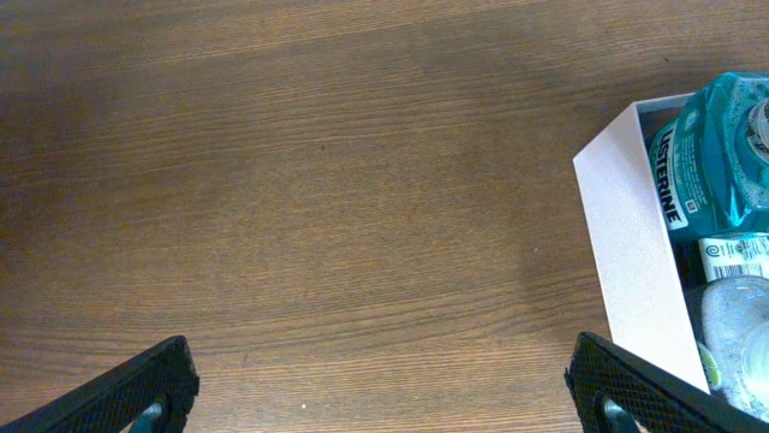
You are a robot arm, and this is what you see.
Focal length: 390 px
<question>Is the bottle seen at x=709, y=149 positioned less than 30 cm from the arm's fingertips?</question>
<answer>yes</answer>
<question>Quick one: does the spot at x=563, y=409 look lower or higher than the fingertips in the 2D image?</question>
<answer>lower</answer>
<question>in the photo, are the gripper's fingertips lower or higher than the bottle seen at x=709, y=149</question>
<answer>lower</answer>
